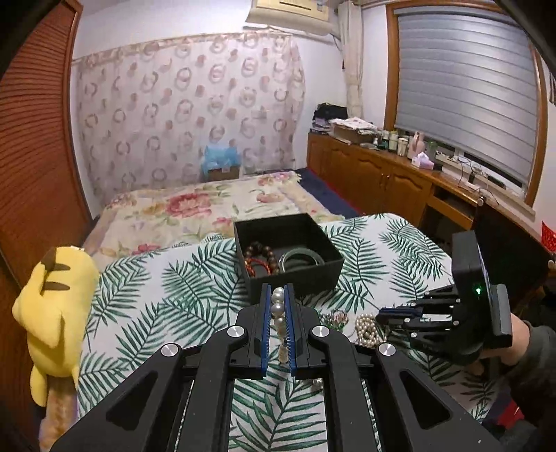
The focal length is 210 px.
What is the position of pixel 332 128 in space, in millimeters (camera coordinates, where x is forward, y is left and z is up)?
(1841, -528, 1056)

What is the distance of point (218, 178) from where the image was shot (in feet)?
5.992

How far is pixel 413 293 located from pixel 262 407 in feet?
0.904

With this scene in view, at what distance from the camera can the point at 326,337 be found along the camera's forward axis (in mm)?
74

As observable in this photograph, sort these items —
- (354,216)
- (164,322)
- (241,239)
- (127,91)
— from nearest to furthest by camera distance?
(164,322) < (241,239) < (354,216) < (127,91)

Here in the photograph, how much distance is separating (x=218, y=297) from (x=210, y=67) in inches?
82.00

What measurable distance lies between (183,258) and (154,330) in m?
0.143

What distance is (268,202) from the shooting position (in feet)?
3.806

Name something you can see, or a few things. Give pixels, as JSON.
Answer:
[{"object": "brown bead bracelet", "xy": [259, 253]}, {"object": "green bangle", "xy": [301, 260]}]

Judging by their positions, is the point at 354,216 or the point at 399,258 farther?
the point at 354,216

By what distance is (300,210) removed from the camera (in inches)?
43.05

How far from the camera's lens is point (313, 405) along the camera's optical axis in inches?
6.47

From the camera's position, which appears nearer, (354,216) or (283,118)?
(354,216)

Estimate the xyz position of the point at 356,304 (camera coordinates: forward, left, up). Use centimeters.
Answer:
(27.7, -11.1, -9.4)

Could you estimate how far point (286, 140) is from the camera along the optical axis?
2.099 metres

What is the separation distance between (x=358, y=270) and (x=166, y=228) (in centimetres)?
87.6

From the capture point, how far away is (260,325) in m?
0.084

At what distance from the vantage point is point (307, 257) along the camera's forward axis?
341 mm
